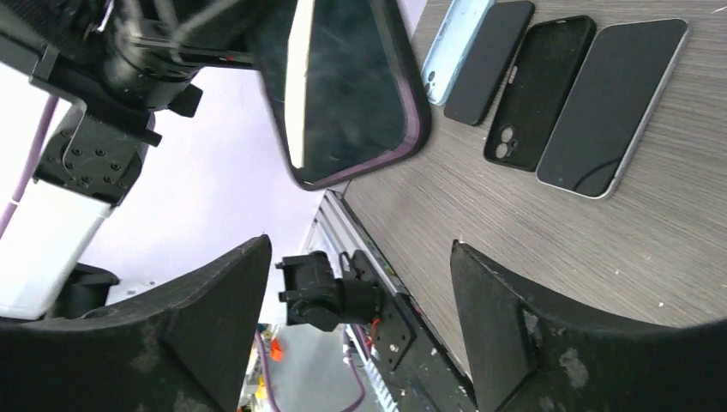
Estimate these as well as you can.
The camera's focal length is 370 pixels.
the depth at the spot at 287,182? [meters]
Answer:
0.757 meters
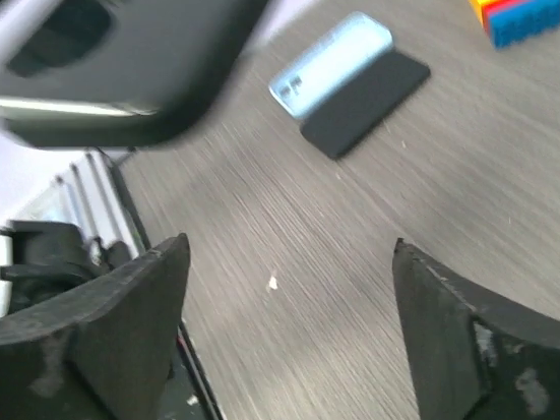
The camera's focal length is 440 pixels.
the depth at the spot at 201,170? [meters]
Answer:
0.557 meters
